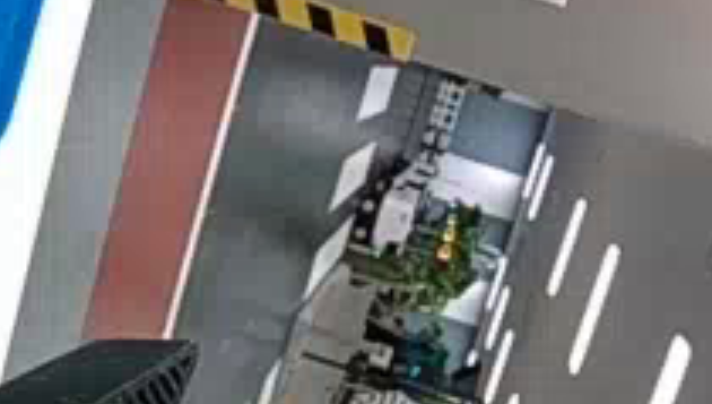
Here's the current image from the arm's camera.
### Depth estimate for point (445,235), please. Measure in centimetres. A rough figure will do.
1006cm.

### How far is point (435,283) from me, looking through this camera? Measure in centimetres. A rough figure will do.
963cm.

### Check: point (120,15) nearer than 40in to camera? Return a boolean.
False

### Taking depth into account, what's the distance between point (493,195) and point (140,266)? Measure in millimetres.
12573mm.

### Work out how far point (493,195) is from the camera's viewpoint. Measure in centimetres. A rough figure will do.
1518cm.

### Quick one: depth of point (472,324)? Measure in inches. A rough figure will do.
551in.

